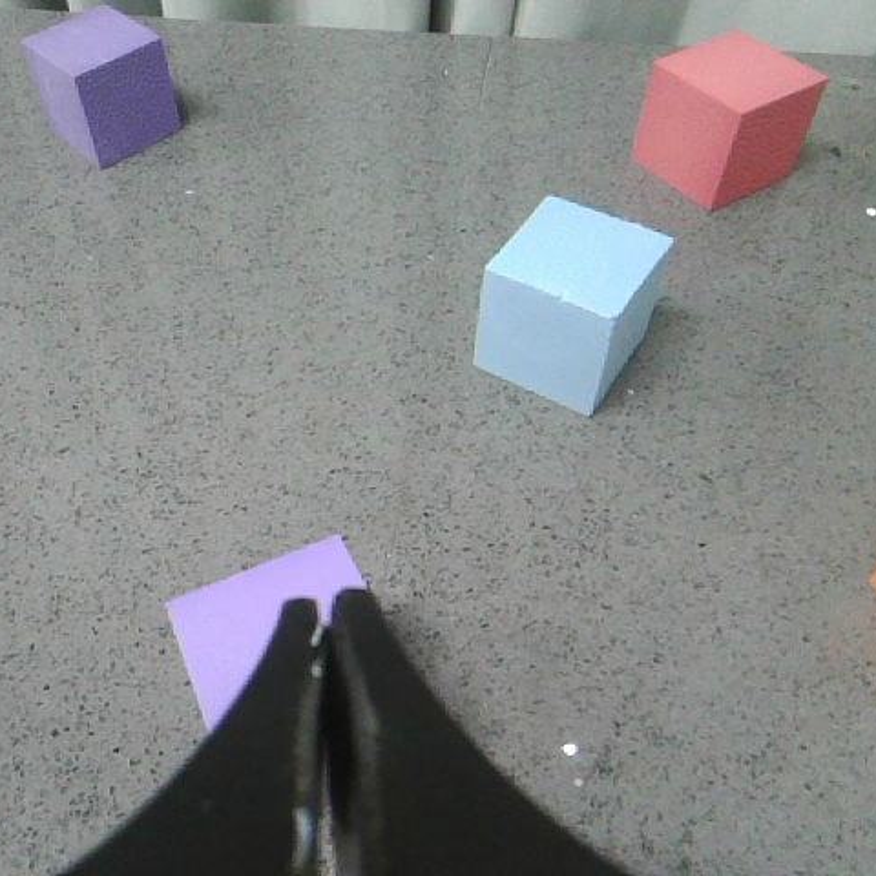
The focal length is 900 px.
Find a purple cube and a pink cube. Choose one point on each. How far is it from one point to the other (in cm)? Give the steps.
Purple cube: at (99, 64), depth ≈ 50.3 cm
Pink cube: at (730, 104), depth ≈ 44.7 cm
Difference in the image plane ≈ 32.8 cm
Depth difference = 50.3 - 44.7 = 5.6 cm
Total distance = sqrt(difference in the image plane^2 + depth difference^2) = sqrt(32.8^2 + 5.6^2) = 33.3 cm
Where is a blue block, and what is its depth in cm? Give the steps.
Location: (573, 283)
Opposite edges: (527, 387), (603, 215)
Size in pixels = sqrt((603 - 527)^2 + (387 - 215)^2) = 188 px
True size ≈ 8.2 cm
Depth = focal length * true size / size in pixels = 900 * 8.2 / 188 = 39.3 cm
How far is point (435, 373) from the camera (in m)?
0.423
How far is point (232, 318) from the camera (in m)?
0.454
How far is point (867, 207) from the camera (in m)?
0.482
